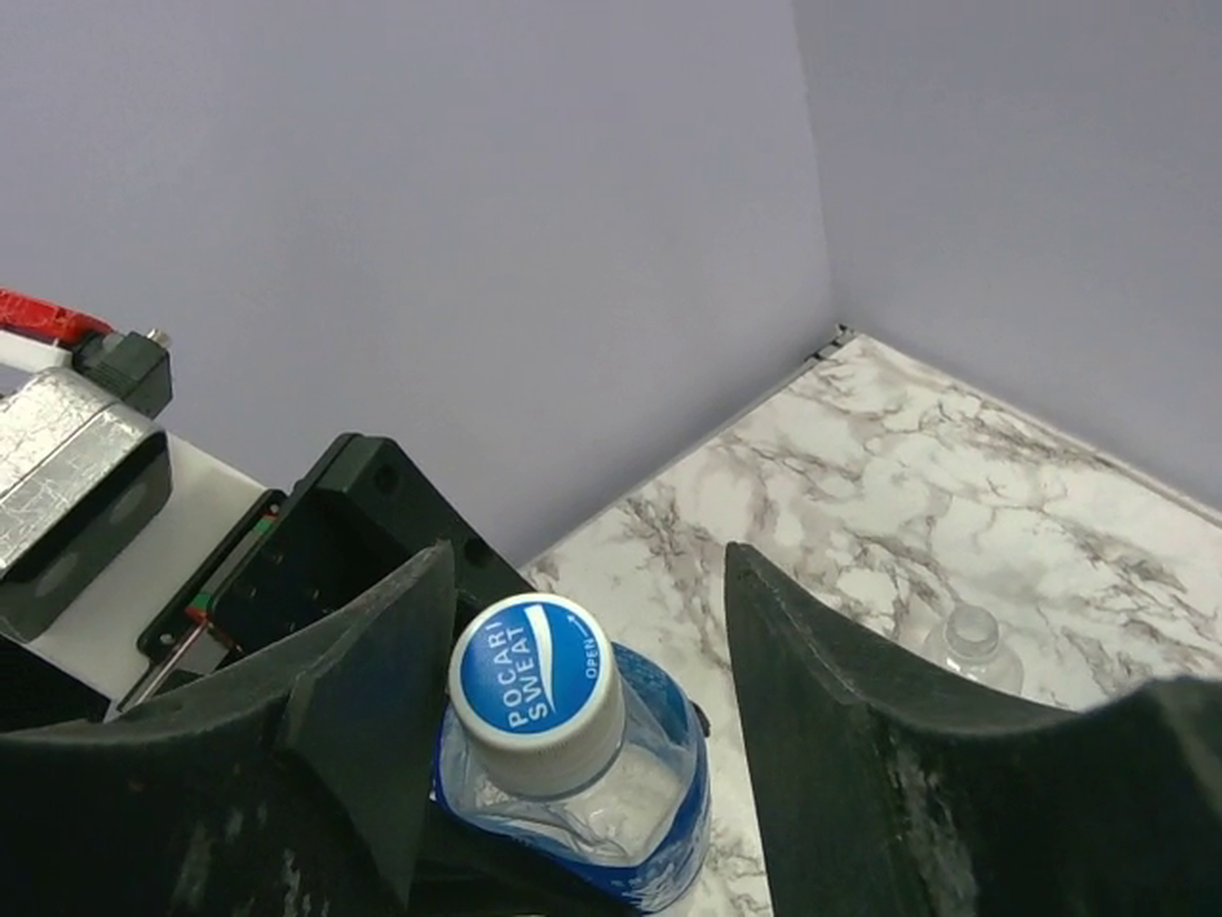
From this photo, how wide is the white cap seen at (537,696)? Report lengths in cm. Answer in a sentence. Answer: The span of the white cap seen at (537,696) from edge to edge is 2.8 cm.
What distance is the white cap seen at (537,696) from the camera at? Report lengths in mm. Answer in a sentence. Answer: The white cap seen at (537,696) appears at a camera distance of 127 mm.
